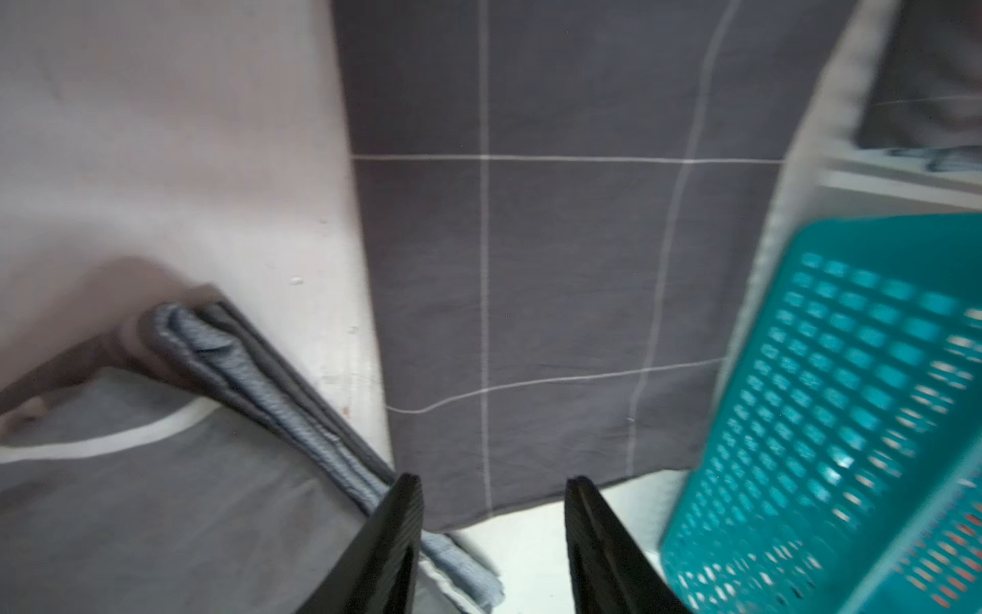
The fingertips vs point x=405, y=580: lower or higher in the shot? higher
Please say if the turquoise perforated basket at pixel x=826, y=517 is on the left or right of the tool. right
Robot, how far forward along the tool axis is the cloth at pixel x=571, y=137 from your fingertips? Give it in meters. approximately 0.079 m
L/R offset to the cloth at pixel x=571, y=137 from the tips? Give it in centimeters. 3.0 cm to the right
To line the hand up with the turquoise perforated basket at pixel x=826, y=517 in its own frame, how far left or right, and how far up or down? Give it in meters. 0.160 m to the right, 0.072 m down
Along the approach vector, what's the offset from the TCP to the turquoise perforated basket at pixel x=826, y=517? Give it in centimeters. approximately 4.0 cm
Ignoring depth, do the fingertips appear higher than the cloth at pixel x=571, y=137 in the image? no
